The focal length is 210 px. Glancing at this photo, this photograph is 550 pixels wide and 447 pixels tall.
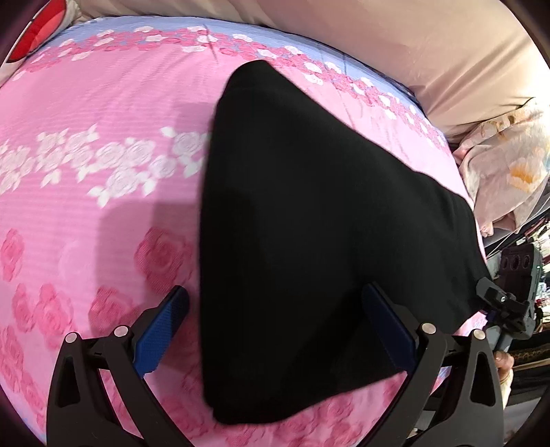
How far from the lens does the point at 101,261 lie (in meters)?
0.09

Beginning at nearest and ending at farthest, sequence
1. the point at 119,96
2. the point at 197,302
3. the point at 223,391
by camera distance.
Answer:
the point at 223,391
the point at 197,302
the point at 119,96

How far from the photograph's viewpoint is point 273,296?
10.1cm

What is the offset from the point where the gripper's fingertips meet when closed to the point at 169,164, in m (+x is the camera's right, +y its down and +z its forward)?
(-0.074, -0.077, 0.003)

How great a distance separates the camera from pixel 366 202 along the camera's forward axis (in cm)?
12.3

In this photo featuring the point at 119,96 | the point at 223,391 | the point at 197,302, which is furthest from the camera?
the point at 119,96

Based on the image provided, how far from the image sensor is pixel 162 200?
0.12 meters

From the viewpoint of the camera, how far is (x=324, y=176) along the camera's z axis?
0.12 metres

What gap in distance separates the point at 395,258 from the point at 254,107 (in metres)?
0.14

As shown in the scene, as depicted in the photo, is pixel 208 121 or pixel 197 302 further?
pixel 208 121

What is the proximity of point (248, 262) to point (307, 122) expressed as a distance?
0.10 metres

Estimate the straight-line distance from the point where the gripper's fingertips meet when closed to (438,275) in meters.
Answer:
0.14

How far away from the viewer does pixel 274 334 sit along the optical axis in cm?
9.6

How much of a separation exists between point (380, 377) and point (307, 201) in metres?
0.12

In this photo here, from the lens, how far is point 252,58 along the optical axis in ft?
0.78

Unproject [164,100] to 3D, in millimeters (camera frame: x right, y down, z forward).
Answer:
(-101, -114, 153)

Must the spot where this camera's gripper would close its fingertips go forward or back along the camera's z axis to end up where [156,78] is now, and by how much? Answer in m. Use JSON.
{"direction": "forward", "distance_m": 0.028}

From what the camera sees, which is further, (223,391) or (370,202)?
(370,202)

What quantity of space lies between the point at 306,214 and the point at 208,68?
21.8cm

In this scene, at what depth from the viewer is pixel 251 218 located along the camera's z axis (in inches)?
4.28

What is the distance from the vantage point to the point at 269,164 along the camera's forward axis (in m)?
0.12

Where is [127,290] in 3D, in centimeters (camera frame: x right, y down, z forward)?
(-8.3, 3.7, 9.5)

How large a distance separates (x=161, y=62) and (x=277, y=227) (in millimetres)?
249

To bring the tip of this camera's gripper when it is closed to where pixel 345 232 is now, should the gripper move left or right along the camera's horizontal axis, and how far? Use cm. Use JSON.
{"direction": "right", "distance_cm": 4.1}

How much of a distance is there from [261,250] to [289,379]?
73 mm

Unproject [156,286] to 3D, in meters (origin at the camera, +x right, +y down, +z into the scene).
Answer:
(-0.066, 0.035, 0.103)
